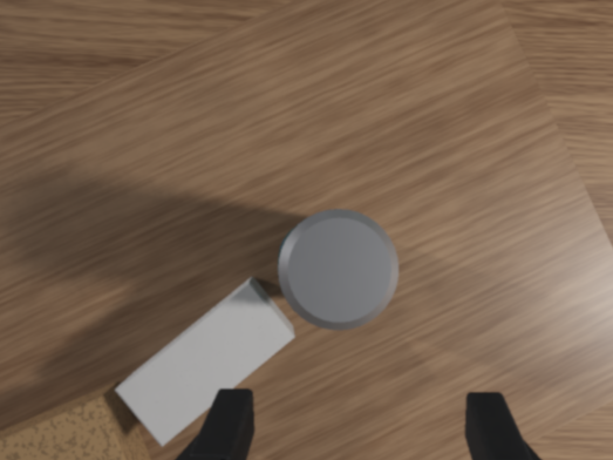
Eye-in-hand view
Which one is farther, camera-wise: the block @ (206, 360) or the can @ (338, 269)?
The block, I'd say.
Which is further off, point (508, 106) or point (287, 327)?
Point (508, 106).
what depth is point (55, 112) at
16 inches, roughly.
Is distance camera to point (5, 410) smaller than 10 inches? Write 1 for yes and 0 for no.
0
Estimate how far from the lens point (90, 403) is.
Somewhere near 14 inches.
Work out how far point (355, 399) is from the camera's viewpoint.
The depth is 16 inches.
